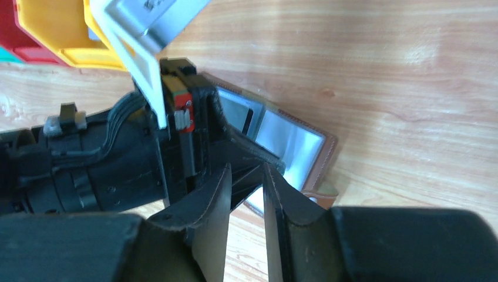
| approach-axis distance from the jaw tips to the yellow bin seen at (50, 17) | 20.0 cm |
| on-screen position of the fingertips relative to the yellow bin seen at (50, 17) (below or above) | Below |
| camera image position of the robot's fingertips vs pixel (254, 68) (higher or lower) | Lower |
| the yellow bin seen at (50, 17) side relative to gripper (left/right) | Left |
